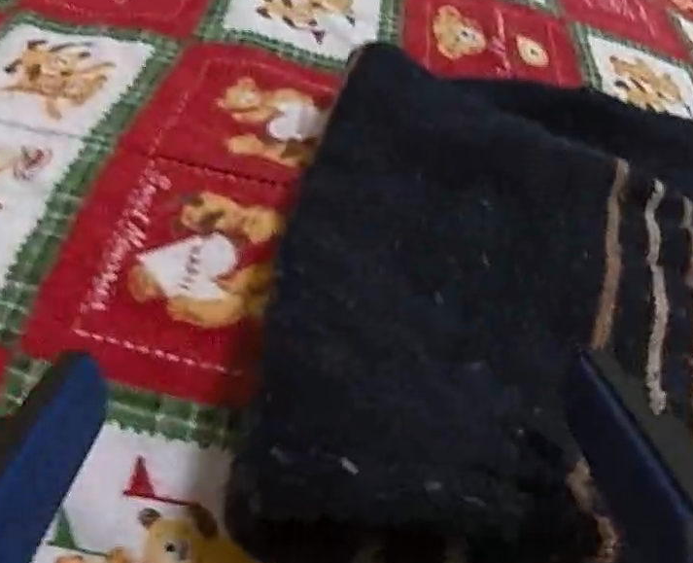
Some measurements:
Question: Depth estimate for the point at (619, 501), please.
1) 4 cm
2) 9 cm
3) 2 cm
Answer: 2

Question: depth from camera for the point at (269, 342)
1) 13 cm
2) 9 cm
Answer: 1

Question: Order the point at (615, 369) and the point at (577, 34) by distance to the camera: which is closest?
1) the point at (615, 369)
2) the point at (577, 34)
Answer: 1

